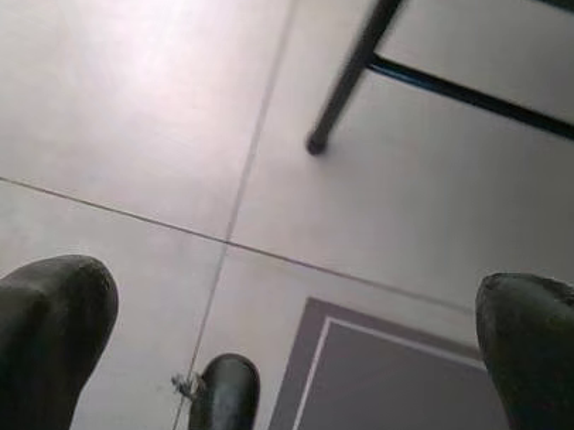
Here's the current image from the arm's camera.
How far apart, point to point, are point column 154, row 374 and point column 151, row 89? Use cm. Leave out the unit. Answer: 32.5
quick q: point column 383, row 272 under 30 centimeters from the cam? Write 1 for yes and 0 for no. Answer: 0
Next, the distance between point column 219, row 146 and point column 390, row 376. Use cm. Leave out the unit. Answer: 33.0
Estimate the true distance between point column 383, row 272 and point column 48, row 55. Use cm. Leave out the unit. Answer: 45.4
